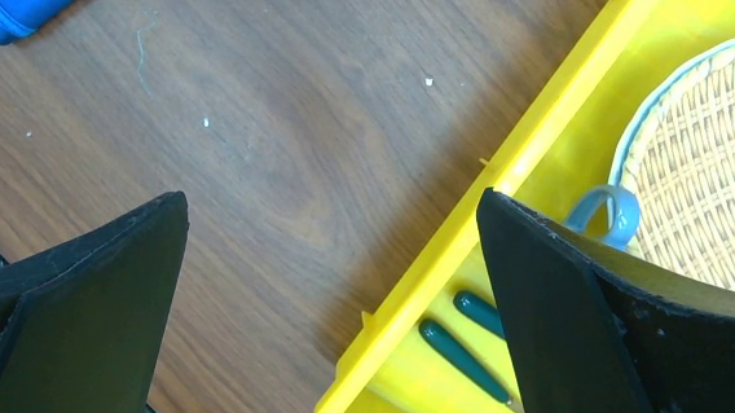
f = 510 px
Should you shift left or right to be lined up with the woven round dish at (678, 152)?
Right

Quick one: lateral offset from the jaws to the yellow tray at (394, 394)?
41 mm right

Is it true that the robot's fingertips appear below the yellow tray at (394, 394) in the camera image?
No

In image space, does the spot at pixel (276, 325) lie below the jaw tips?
Yes

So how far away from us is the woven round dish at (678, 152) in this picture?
289 mm

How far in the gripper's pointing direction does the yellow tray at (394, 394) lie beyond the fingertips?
7 mm

